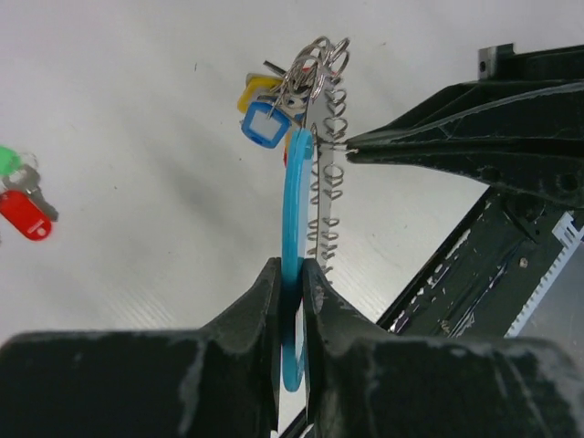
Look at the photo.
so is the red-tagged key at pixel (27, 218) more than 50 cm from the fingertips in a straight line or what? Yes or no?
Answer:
No.
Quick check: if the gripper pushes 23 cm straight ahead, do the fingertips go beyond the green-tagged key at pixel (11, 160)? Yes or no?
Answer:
Yes.
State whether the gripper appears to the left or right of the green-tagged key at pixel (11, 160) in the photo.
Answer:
Right.
